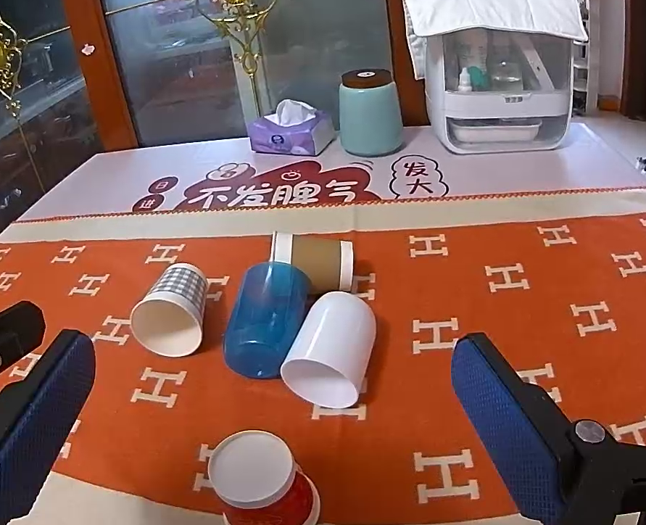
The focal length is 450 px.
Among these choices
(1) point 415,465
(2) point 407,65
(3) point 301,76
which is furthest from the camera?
(3) point 301,76

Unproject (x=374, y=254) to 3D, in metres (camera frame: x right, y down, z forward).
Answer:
(0.063, -0.010, 0.546)

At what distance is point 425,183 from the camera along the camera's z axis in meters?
0.680

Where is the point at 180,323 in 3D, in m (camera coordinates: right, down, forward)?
(-0.140, 0.063, 0.427)

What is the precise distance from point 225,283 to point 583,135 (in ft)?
2.424

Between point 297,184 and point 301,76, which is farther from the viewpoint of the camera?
point 301,76

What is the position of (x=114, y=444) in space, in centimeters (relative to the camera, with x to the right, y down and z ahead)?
(-18.4, 17.1, 35.1)

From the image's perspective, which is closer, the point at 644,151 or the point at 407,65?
the point at 407,65

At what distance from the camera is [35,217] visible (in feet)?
2.380

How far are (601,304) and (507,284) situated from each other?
0.115 metres

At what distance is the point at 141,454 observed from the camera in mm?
344

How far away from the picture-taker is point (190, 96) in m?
0.917

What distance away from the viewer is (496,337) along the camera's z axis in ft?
1.364

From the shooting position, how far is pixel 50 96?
0.975 meters

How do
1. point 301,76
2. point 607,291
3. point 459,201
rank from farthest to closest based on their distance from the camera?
point 301,76
point 459,201
point 607,291

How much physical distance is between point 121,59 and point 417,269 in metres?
0.802

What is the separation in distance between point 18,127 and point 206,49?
2.207ft

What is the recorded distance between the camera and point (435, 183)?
0.676m

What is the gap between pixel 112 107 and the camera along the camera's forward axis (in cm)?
90.8

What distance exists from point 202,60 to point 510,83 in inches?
24.76

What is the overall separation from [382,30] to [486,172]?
0.372 metres

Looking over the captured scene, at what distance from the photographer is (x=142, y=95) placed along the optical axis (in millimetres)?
911

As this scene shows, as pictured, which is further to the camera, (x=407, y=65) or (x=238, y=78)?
(x=238, y=78)
